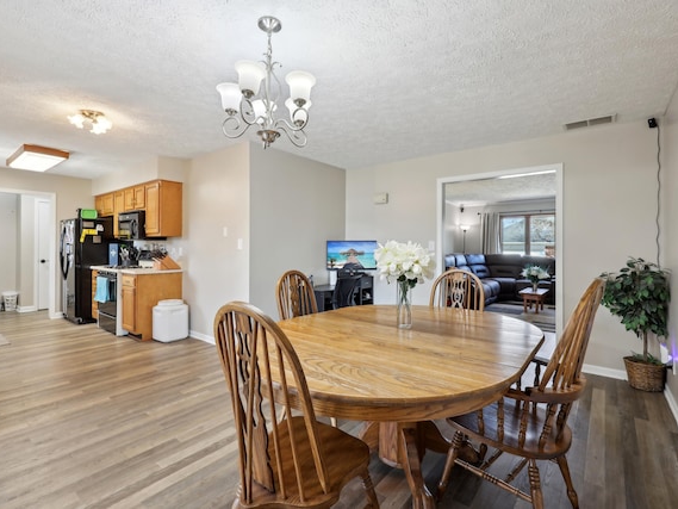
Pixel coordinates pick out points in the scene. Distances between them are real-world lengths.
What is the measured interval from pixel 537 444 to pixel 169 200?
176 inches

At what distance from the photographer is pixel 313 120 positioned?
314cm

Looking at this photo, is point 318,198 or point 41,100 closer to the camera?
point 41,100

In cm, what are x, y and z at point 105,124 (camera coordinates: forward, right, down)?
(298, -200, -111)

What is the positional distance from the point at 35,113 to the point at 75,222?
103 inches

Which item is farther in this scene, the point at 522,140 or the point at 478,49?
the point at 522,140

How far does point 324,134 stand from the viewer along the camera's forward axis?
350 cm

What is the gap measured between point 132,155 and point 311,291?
335 cm

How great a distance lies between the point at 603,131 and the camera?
3.28 meters

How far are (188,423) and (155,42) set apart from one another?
2.27 meters

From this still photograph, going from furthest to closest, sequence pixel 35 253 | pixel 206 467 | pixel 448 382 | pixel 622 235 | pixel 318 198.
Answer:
pixel 35 253 > pixel 318 198 > pixel 622 235 > pixel 206 467 > pixel 448 382

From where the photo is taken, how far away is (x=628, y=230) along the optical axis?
3172 millimetres

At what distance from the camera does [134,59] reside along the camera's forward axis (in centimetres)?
208

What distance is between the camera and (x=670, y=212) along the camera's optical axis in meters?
2.70

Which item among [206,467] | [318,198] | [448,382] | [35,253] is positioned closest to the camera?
[448,382]

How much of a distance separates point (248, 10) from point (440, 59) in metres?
1.13

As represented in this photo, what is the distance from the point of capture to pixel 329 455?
1169mm

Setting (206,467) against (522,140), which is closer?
(206,467)

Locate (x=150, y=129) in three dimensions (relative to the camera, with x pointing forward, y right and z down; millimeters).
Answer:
(3333, -1803, -1194)

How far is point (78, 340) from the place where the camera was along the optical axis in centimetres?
414

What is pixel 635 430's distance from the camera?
88.1 inches

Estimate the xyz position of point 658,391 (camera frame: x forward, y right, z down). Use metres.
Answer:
(2.84, 2.50, 1.07)

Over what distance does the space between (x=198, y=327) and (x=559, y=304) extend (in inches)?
157
